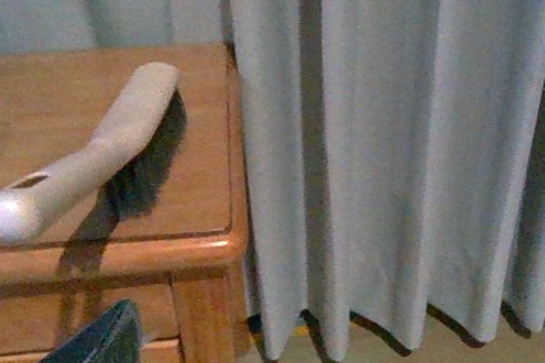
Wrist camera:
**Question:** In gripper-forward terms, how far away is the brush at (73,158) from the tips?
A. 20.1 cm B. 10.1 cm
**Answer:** A.

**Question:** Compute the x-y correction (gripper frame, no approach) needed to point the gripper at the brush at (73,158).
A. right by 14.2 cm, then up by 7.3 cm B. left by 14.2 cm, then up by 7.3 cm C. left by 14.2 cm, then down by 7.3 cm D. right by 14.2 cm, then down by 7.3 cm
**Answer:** C.

